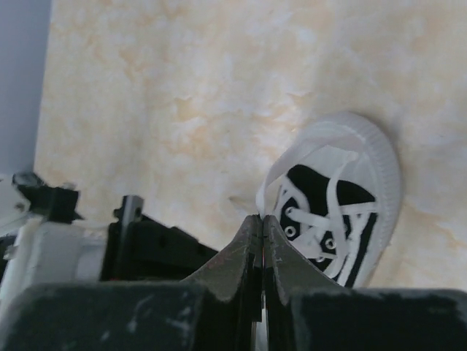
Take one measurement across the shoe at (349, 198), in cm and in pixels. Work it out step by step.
True size: about 10.6 cm
Edges: (289, 148), (391, 234)
Size in pixels = sqrt((391 - 289)^2 + (234 - 148)^2) = 133 px
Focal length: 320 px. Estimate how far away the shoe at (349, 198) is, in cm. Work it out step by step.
Depth = focal length * true size / size in pixels = 320 * 10.6 / 133 = 25.5 cm
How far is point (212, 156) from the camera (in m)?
0.36
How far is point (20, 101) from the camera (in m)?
0.56
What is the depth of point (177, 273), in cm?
18.7
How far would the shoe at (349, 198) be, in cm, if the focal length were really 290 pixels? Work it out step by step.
Depth = focal length * true size / size in pixels = 290 * 10.6 / 133 = 23.1 cm
